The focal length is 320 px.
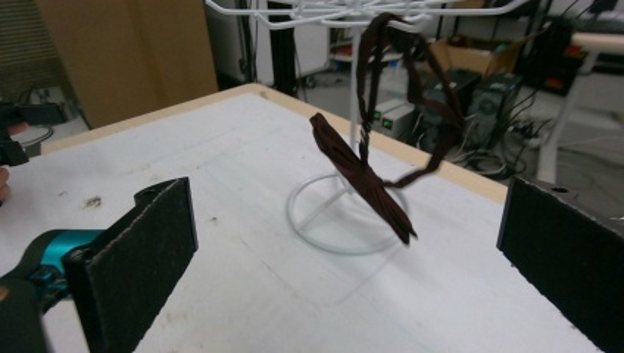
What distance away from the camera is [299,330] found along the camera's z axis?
0.245m

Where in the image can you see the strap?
[368,183]

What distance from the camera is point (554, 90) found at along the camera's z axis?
2.318 m

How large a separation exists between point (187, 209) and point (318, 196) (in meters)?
0.292

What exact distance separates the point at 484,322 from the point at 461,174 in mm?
225

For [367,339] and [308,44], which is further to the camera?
[308,44]

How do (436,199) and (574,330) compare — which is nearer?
(574,330)

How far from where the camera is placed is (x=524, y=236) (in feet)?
0.268

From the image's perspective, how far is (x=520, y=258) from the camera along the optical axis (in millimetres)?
83

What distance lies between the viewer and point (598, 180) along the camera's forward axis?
147.6cm

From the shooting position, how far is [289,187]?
0.391 metres

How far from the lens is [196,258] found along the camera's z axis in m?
0.305

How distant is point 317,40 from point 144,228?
267.2 centimetres

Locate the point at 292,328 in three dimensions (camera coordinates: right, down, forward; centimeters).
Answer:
(-1.5, 11.8, 24.7)

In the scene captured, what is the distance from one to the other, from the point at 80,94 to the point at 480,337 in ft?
6.562

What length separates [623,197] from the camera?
1.368 m

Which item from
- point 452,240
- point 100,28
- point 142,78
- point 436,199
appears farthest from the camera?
point 142,78

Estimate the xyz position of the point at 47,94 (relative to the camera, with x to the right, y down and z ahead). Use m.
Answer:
(-1.656, -0.511, 1.992)
